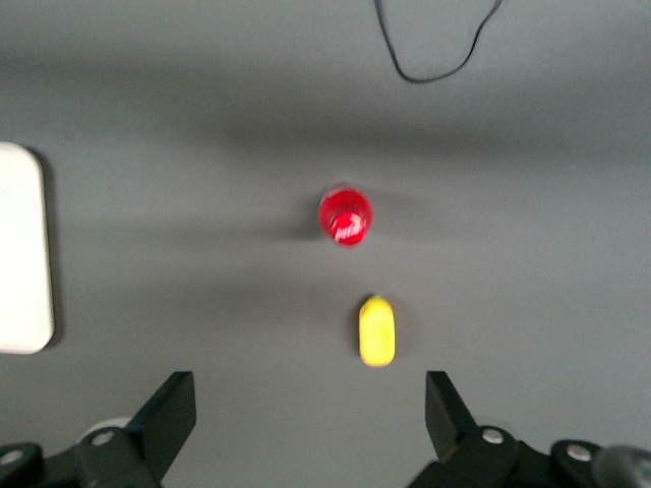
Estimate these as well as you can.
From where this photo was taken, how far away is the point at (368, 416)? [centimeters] about 53.9 cm
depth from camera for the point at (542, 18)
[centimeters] about 43.8 cm
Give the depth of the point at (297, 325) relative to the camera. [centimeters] about 51.1 cm
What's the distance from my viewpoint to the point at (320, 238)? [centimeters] about 48.7 cm
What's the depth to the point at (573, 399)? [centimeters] about 53.6 cm
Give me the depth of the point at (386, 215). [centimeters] about 48.2 cm
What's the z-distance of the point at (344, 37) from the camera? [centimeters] about 44.1 cm
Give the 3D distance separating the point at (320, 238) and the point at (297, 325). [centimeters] about 12.0 cm
